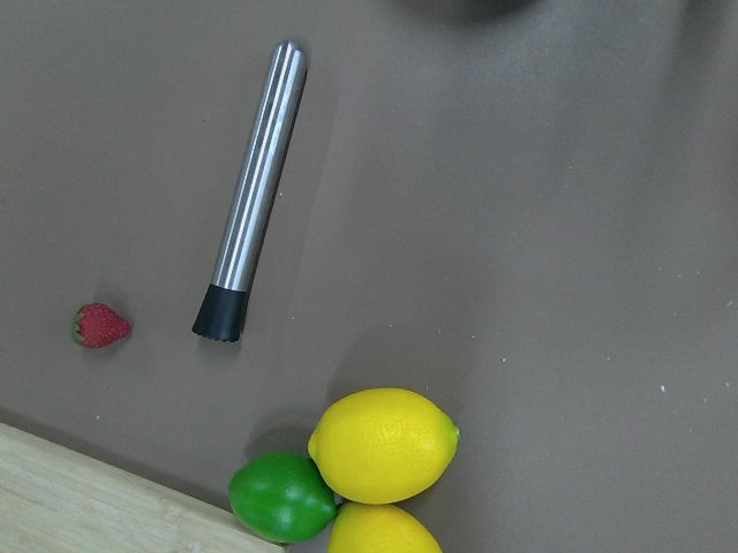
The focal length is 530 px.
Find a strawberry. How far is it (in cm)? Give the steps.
Location: (98, 325)
Endpoints: (101, 304), (101, 347)
Size in the image = 347 - 304 = 43 px
True size ≈ 3.0 cm
Depth = focal length * true size / size in the image = 530 * 3.0 / 43 = 37.0 cm
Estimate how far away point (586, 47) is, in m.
0.341
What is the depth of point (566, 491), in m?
0.342
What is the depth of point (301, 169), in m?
0.373
